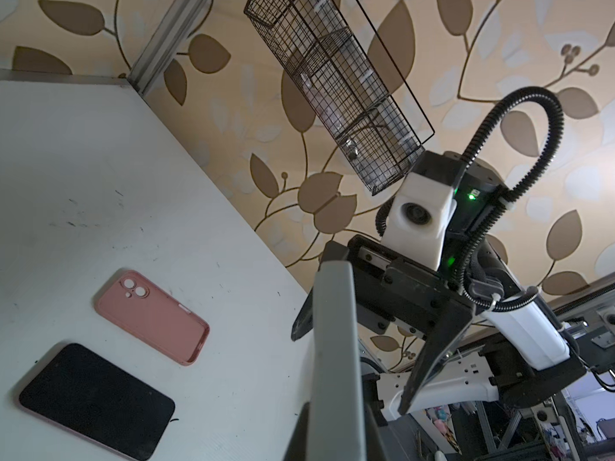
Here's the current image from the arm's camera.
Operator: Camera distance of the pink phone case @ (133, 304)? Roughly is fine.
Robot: 16 in
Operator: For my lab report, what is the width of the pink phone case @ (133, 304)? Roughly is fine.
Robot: 3 in
